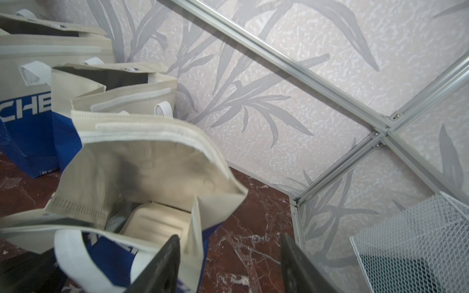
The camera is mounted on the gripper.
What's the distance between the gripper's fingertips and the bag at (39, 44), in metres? 0.408 m
